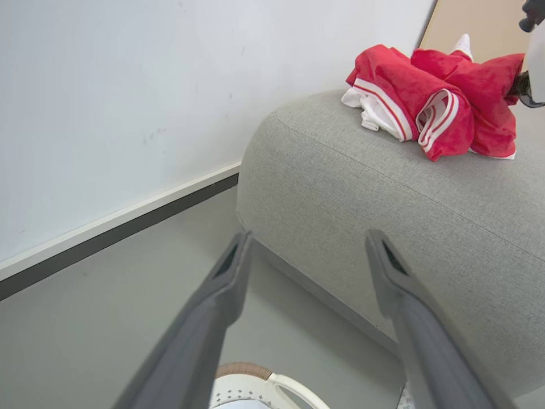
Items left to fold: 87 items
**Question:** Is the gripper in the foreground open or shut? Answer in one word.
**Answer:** Open

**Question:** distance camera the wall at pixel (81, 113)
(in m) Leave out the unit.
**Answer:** 0.445

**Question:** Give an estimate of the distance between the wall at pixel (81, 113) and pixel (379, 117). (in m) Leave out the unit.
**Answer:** 0.443

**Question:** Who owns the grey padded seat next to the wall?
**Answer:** The photo can't tell me who owns it.

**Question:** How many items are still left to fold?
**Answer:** There are 87 items left to fold.

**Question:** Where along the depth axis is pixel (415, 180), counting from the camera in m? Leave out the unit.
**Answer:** 0.332

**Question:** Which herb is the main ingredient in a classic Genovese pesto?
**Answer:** Fresh basil

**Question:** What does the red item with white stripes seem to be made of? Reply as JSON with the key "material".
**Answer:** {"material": "fabric"}

